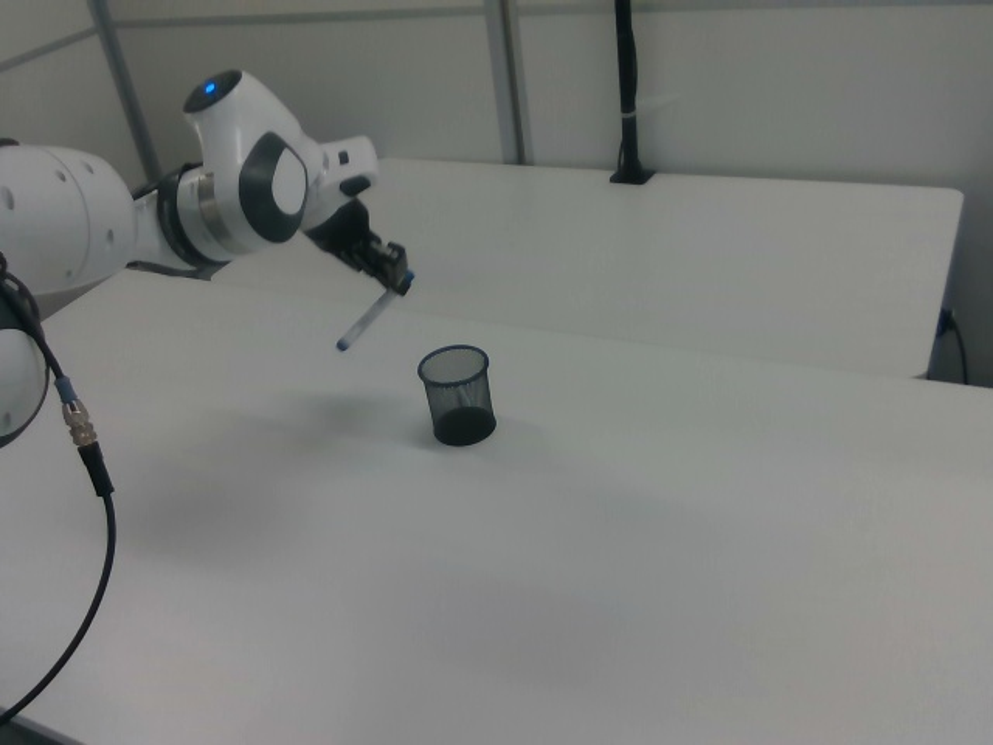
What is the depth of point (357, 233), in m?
1.080
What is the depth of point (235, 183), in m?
0.895
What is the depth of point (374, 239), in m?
1.102
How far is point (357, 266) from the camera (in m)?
1.154
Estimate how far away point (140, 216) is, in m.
0.919
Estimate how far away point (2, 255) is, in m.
0.632
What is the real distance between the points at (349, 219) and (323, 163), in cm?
7.5
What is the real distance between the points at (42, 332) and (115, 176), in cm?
16.9
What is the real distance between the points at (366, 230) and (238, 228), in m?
0.208
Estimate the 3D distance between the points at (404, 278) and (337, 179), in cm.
19.6
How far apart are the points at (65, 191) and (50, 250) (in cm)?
4.5
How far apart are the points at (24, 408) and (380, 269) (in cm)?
59.2
